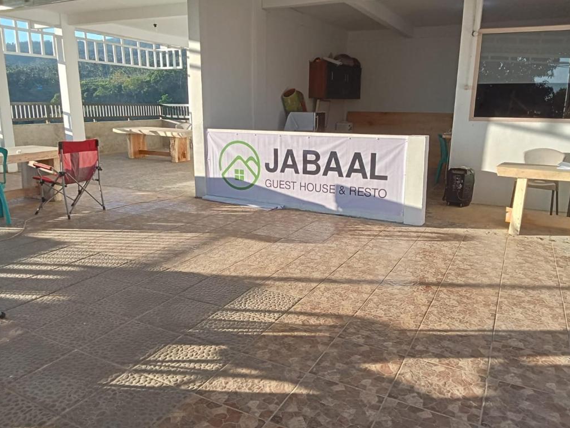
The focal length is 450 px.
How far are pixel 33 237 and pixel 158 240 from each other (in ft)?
4.39

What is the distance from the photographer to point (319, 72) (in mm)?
9930

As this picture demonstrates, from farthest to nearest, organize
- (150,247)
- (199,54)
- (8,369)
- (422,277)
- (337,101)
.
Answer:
(337,101)
(199,54)
(150,247)
(422,277)
(8,369)

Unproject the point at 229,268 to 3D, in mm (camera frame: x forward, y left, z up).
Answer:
(3884, 479, -467)

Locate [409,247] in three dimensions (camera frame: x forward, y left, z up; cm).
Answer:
(448, -123, -34)

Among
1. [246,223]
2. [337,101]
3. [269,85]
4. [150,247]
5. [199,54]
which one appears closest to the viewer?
[150,247]

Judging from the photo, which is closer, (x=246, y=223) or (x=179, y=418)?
(x=179, y=418)

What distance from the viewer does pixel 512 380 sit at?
7.57 feet

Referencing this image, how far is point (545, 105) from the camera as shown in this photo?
5916mm

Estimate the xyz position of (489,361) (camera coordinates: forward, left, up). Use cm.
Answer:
(249, -113, -81)

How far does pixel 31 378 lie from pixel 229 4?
241 inches

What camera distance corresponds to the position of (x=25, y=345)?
8.56 feet

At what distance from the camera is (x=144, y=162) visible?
10.7 metres

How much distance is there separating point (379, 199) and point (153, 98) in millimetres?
26551

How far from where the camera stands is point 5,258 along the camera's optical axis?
4.09 meters

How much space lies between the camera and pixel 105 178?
848cm

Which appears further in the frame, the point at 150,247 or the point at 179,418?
the point at 150,247

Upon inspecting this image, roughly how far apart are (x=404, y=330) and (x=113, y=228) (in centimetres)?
359

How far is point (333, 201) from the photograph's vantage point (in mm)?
5774

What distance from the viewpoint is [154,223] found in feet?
17.5

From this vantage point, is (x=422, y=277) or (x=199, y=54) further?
(x=199, y=54)

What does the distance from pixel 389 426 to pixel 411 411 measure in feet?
0.51

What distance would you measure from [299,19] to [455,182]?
5.05 m
